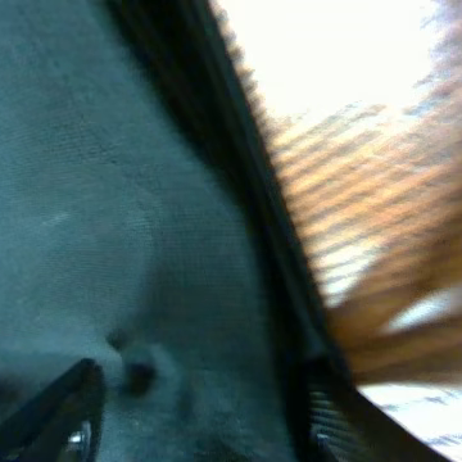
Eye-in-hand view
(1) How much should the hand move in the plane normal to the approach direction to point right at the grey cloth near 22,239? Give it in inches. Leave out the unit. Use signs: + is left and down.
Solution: [1.8, -1.0]
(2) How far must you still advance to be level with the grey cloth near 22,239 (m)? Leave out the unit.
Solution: 0.022
